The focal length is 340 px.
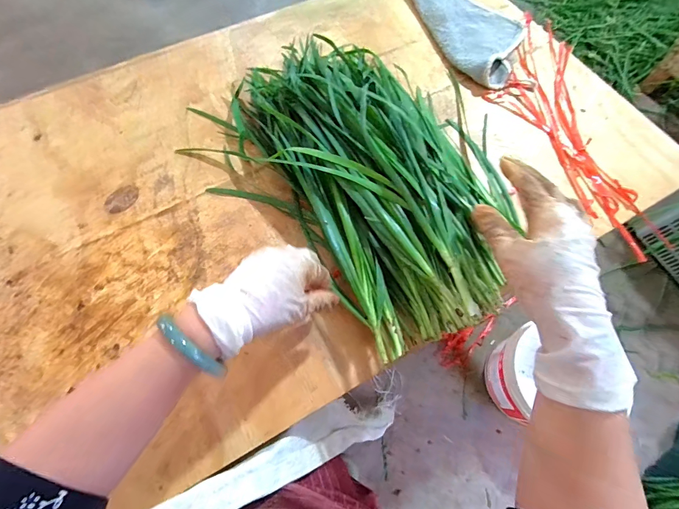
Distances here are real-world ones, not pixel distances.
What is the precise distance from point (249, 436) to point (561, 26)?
1.86m

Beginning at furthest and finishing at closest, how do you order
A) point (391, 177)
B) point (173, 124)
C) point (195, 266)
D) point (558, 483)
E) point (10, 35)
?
point (10, 35), point (173, 124), point (195, 266), point (391, 177), point (558, 483)

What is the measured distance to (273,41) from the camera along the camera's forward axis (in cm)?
58.2

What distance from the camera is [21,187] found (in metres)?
0.47

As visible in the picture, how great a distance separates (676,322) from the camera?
3.358 feet

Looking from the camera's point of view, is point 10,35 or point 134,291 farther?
point 10,35

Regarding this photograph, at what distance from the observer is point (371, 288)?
0.35 m

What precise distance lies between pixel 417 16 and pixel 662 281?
3.391 ft

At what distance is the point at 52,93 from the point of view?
1.764ft

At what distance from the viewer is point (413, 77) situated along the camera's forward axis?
21.79 inches

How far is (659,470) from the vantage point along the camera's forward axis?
2.621 ft

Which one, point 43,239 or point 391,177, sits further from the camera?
point 43,239

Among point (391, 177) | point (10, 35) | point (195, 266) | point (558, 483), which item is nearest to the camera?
point (558, 483)

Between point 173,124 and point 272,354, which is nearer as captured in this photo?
point 272,354

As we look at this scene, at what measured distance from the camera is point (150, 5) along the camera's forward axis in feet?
5.03

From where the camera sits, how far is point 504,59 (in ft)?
1.81

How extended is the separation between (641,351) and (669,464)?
0.26 m

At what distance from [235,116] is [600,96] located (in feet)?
1.88

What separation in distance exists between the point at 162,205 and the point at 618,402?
1.634ft

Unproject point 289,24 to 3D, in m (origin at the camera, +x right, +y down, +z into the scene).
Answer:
(-0.087, -0.398, 0.593)

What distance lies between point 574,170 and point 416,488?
0.73 m

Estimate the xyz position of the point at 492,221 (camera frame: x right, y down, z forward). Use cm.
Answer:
(12.3, -2.6, 27.5)

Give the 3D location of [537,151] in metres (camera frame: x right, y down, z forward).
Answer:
(0.285, -0.149, 0.494)
